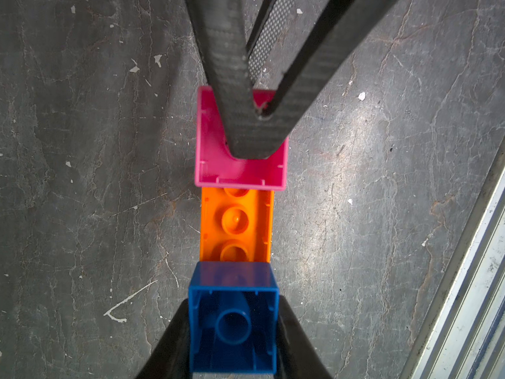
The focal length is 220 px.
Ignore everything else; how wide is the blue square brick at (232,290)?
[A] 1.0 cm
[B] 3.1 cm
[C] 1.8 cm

B

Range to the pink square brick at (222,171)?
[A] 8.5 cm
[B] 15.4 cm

A

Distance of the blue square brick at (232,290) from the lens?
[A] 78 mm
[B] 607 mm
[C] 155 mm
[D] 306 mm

A

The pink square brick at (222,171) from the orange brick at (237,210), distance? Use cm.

2.1 cm

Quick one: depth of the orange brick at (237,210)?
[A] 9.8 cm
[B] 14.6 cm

A

